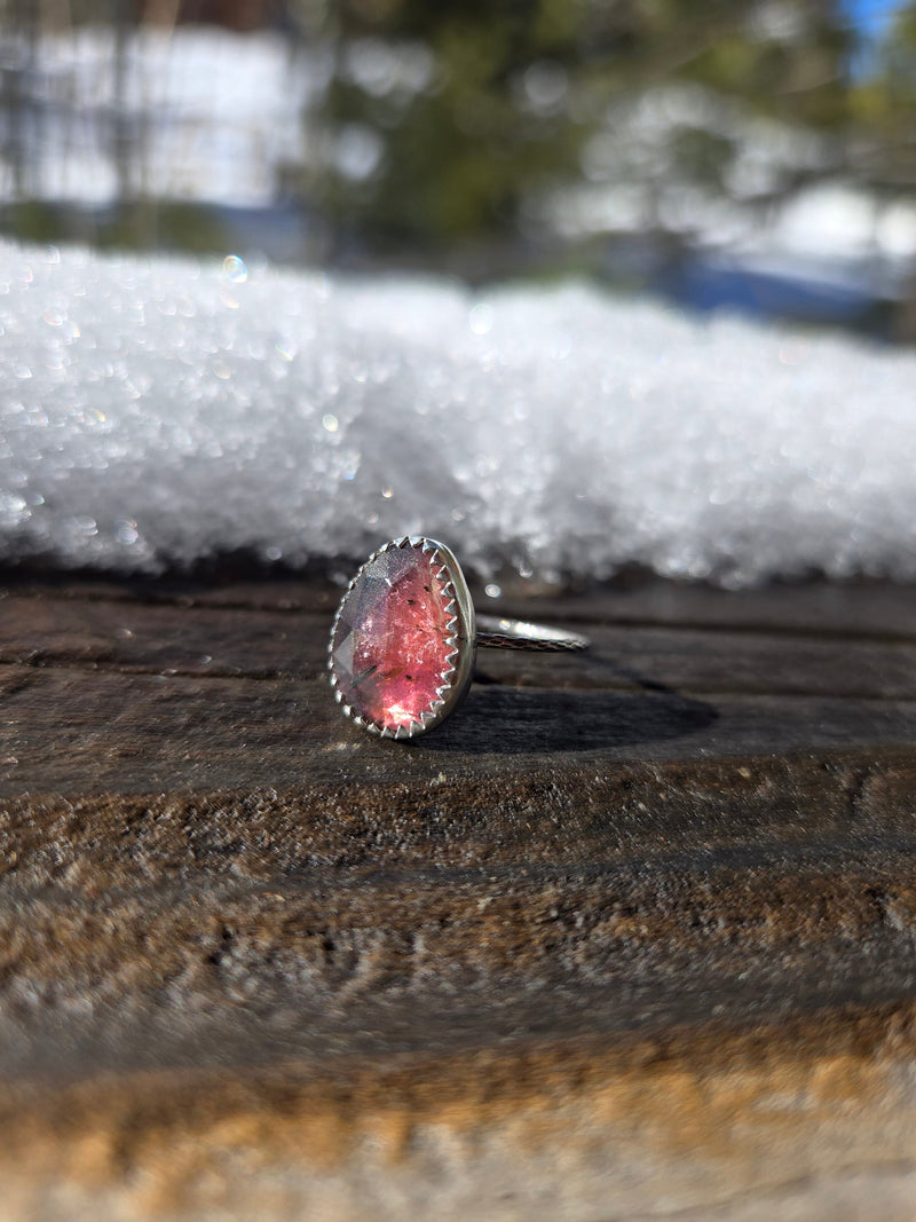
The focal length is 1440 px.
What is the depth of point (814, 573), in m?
0.149
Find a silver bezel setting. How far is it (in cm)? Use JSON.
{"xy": [455, 643], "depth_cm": 11.3}
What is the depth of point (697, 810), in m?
0.100
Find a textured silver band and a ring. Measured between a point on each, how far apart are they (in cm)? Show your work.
Textured silver band: at (527, 636), depth ≈ 12.3 cm
Ring: at (417, 638), depth ≈ 11.7 cm
Offset in the image plane ≈ 0.9 cm
Depth offset = 12.3 − 11.7 = 0.6 cm
Distance = √(offset in the image plane² + depth offset²) = √(0.9² + 0.6²) = 1.1 cm
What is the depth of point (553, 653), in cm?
12.5
